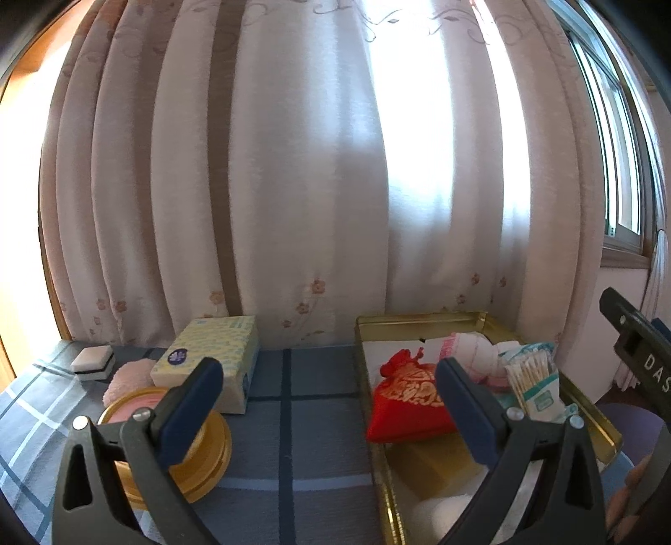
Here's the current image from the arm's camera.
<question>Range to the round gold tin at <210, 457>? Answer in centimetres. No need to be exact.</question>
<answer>Along the camera's viewing axis, the round gold tin at <210, 457> is 13 centimetres out.</answer>
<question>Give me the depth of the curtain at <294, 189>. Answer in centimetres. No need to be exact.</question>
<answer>The estimated depth of the curtain at <294, 189> from the camera is 27 centimetres.</answer>
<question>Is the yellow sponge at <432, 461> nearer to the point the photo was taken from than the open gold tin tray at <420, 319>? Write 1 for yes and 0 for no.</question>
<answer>1</answer>
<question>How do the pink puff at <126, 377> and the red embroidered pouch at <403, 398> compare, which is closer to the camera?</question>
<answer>Depth-wise, of the pink puff at <126, 377> and the red embroidered pouch at <403, 398>, the nearer is the red embroidered pouch.</answer>
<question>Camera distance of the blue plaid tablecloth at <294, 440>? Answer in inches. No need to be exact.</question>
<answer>The distance between the lens and the blue plaid tablecloth at <294, 440> is 8 inches.</answer>
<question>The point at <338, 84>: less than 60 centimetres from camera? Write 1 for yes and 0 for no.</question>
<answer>1</answer>
